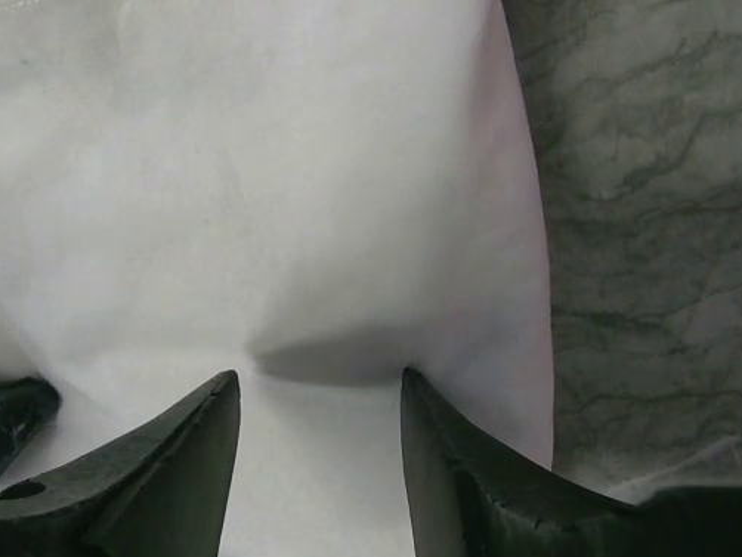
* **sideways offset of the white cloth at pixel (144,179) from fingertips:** Left: 2 in.
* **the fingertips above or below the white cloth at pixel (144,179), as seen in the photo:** Below.
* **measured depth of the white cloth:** 6 in.
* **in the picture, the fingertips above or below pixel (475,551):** Above.
